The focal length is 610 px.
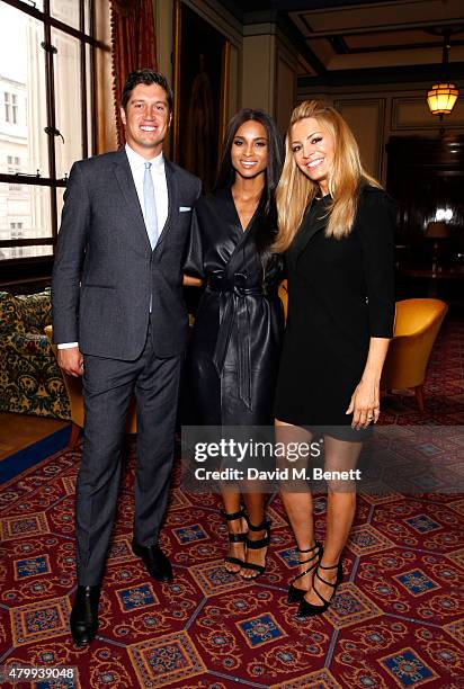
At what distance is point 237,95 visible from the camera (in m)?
6.60

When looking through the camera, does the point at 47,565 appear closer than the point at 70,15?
Yes

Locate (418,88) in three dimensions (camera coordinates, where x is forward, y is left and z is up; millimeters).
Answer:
(9102, -2778, 3819)

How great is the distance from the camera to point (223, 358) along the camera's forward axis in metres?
2.04

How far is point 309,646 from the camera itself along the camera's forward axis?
6.11 feet

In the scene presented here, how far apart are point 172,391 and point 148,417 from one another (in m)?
0.12

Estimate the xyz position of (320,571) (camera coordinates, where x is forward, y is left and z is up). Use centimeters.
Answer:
(202, -29, -75)

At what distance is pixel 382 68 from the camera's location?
354 inches

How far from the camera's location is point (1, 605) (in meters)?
2.04

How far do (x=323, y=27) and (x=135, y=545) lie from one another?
22.2 feet

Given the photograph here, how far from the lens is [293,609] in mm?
2047

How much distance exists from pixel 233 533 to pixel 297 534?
1.13 feet

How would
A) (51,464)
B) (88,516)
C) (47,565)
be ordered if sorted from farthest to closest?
(51,464) > (47,565) > (88,516)

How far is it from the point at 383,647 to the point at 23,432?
8.23ft

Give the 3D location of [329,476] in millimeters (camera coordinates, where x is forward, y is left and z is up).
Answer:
(1882, -300, -408)

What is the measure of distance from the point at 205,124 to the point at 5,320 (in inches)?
120

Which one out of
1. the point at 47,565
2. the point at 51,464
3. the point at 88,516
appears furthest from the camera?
the point at 51,464

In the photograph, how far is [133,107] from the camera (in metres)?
1.85

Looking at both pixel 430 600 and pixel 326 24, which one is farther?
pixel 326 24

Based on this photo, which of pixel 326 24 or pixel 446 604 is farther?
pixel 326 24

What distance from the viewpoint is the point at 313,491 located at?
305 centimetres

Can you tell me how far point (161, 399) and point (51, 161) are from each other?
11.4 feet

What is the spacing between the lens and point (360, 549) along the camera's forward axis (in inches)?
96.7
